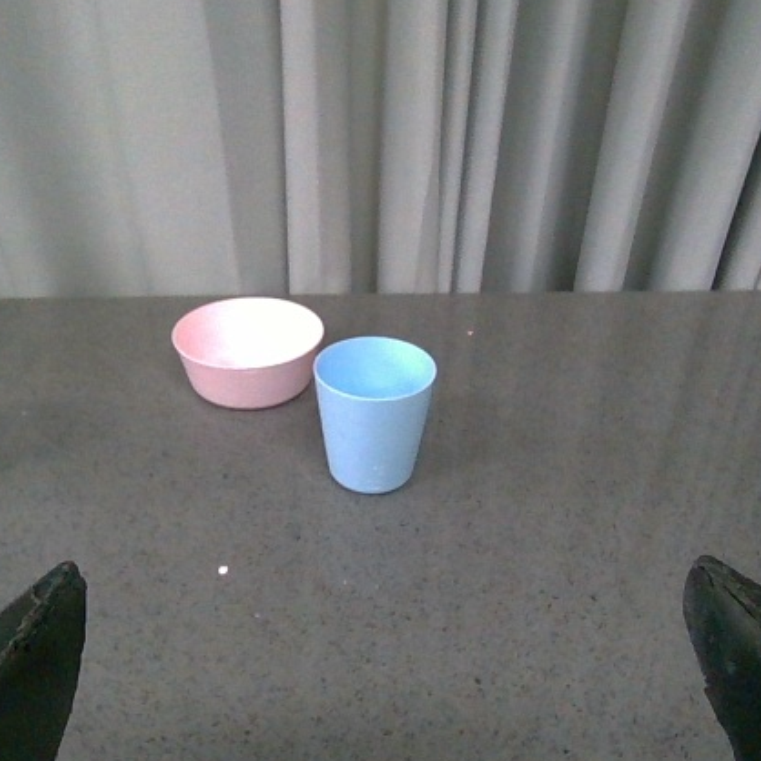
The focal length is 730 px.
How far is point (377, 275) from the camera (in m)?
0.756
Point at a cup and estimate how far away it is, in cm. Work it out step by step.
Location: (372, 381)
Opposite edges: (375, 337), (375, 492)
Span in pixels = 492 - 337 = 155 px
True span: about 10.4 cm
Distance = focal length * true span / span in pixels = 730 * 10.4 / 155 = 49.0 cm
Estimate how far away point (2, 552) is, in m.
0.435
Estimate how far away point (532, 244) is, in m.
0.740
